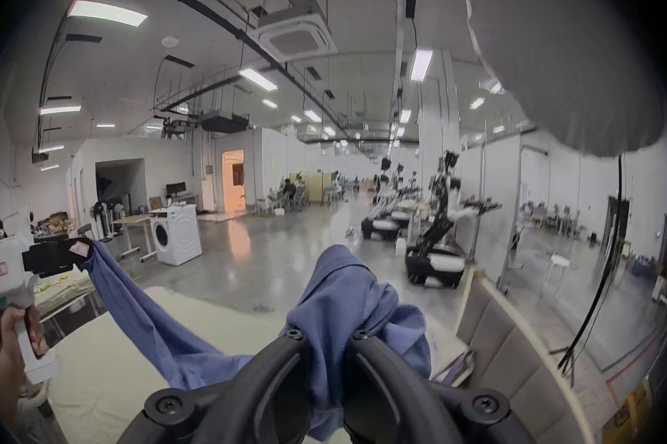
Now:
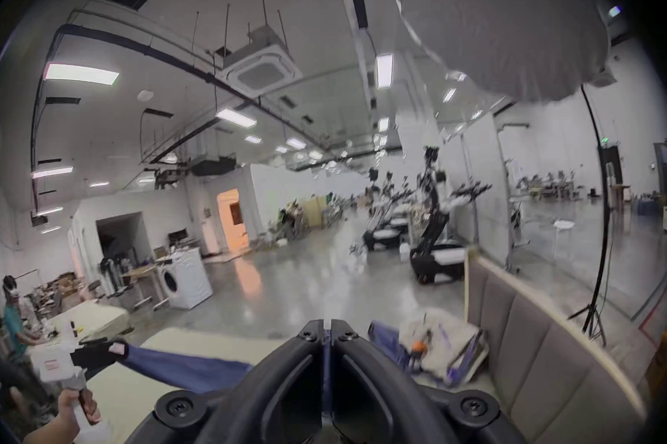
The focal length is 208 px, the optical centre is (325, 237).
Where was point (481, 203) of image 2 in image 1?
[487, 219]
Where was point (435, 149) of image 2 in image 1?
[456, 156]
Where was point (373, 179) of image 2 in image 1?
[384, 168]
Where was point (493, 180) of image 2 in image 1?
[504, 200]
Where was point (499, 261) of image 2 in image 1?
[490, 279]
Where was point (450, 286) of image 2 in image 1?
[440, 292]
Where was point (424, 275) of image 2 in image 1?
[416, 275]
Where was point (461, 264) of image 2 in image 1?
[455, 274]
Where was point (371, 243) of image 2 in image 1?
[368, 231]
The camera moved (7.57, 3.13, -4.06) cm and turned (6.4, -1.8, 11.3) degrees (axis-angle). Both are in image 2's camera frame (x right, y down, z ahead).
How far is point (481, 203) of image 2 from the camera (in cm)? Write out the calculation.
Same point in image 1: (487, 219)
Lens distortion: too large to triangulate
Depth by eye: about 227.4 cm
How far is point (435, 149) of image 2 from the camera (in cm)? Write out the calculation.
Same point in image 1: (456, 156)
Lens distortion: too large to triangulate
Depth by eye: about 197.3 cm
